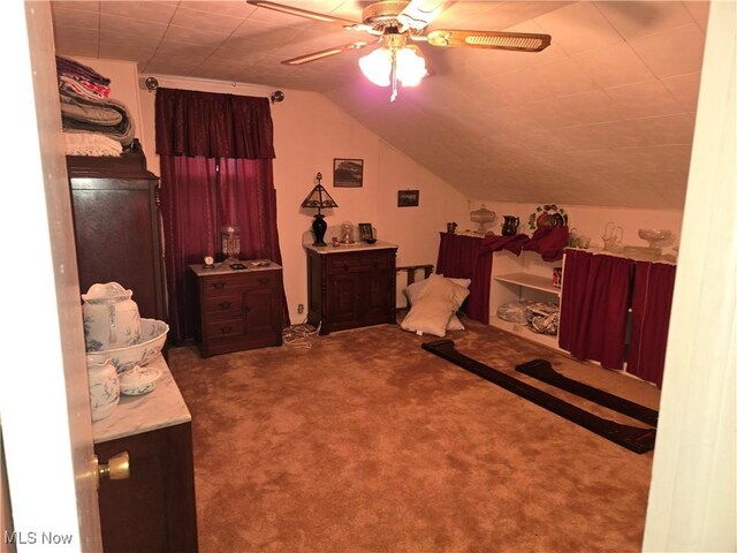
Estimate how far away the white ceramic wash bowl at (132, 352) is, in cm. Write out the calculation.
Opposite edges: (87, 353), (168, 325)
True size ≈ 27.7 cm
Size in pixels = √((168 − 87)² + (353 − 325)²) = 86 px
Focal length ≈ 470 px
Distance = focal length × true size ÷ size in pixels = 470 × 27.7 ÷ 86 = 151.4 cm
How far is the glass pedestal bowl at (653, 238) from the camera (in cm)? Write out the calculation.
Opposite edges: (638, 236), (673, 238)
True size ≈ 27.2 cm
Size in pixels = √((673 − 638)² + (238 − 236)²) = 35 px
Distance = focal length × true size ÷ size in pixels = 470 × 27.2 ÷ 35 = 365.3 cm
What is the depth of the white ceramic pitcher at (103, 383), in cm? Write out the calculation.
Opposite edges: (99, 354), (105, 418)
True size ≈ 18.3 cm
Size in pixels = √((105 − 99)² + (418 − 354)²) = 64 px
Distance = focal length × true size ÷ size in pixels = 470 × 18.3 ÷ 64 = 134.4 cm
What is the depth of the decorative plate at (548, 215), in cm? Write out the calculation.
Opposite edges: (528, 221), (568, 216)
True size ≈ 38.9 cm
Size in pixels = √((568 − 528)² + (221 − 216)²) = 40 px
Distance = focal length × true size ÷ size in pixels = 470 × 38.9 ÷ 40 = 457.1 cm
